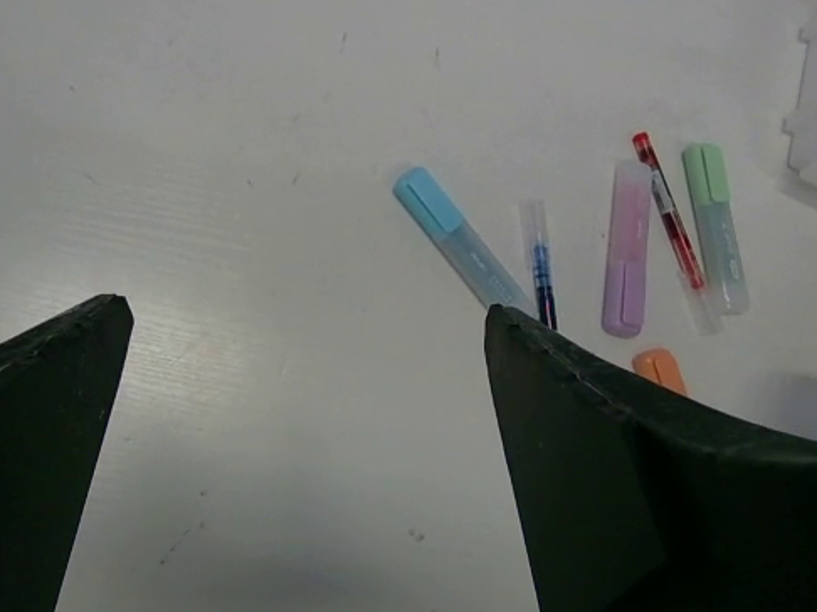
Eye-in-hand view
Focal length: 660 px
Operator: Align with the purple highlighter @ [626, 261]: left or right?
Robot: Right.
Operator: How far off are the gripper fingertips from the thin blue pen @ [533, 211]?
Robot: ~12.1 in.
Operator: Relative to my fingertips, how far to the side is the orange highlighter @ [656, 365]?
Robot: 8.0 in to the right.
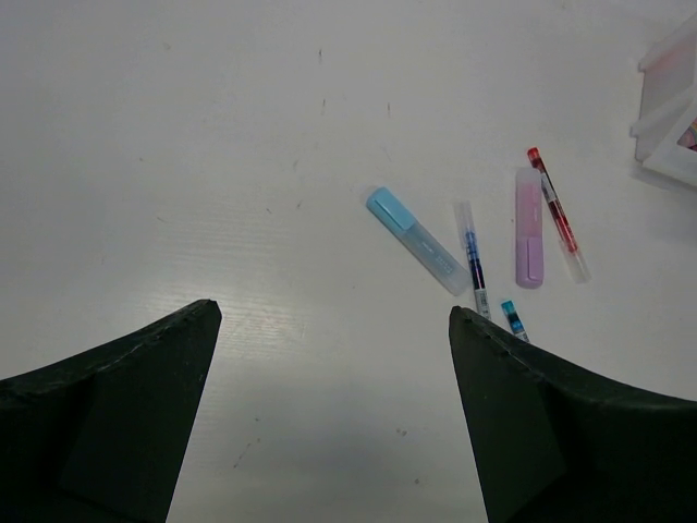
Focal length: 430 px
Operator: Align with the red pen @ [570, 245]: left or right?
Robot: Right.
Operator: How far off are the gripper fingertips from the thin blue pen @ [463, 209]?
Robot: ~11.3 in.
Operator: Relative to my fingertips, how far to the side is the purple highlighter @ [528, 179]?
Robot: 7.1 in to the right.
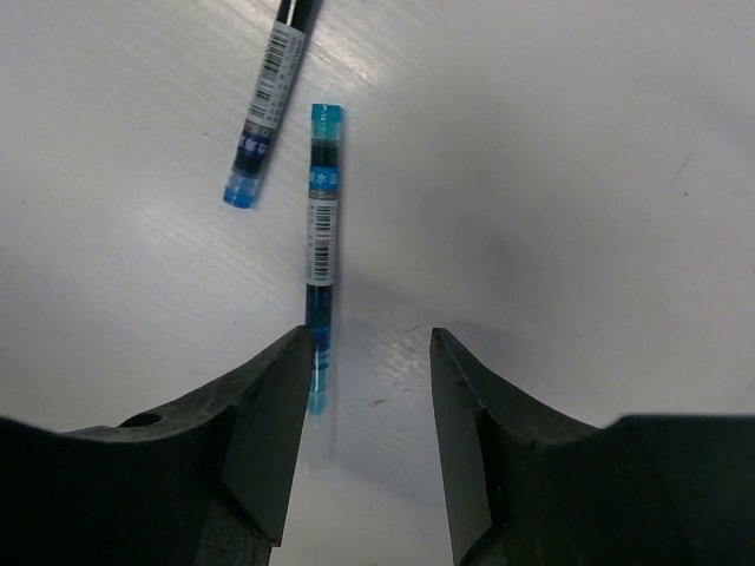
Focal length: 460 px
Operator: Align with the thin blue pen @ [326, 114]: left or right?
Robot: Left.
